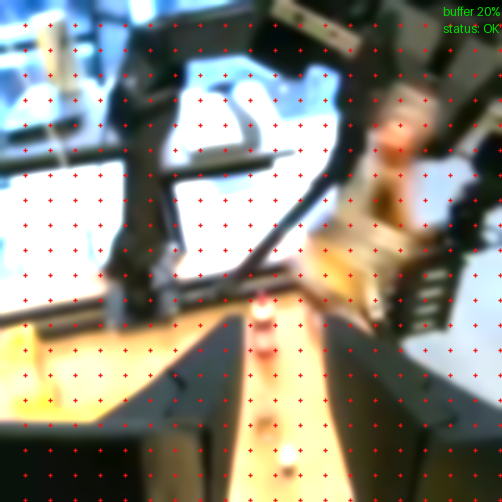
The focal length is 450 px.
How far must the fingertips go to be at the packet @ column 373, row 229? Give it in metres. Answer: 0.107
